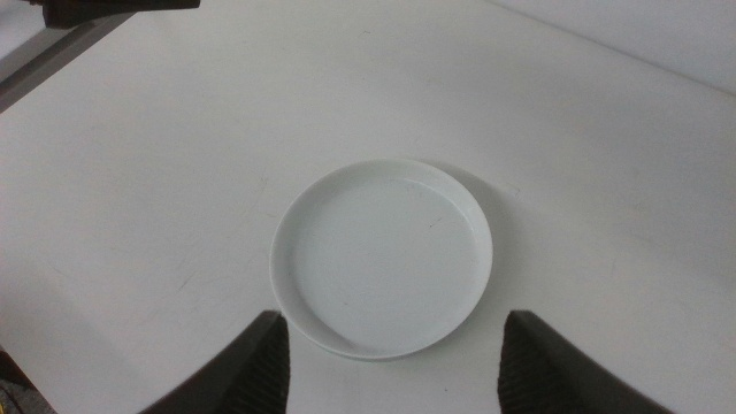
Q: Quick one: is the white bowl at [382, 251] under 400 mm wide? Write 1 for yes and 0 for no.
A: 1
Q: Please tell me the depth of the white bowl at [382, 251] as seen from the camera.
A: 0.448 m
